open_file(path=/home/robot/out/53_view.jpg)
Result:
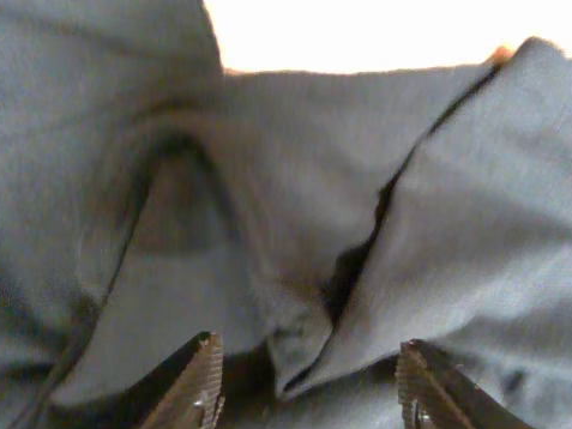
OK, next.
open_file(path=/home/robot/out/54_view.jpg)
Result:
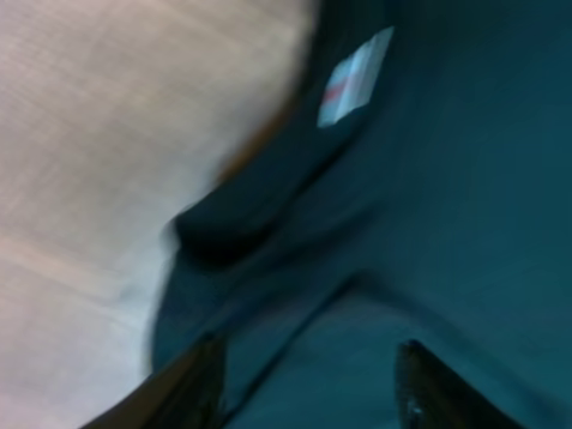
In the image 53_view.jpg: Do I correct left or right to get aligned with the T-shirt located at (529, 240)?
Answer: Right.
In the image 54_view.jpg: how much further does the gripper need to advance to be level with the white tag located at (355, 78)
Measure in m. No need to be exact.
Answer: 0.10 metres.
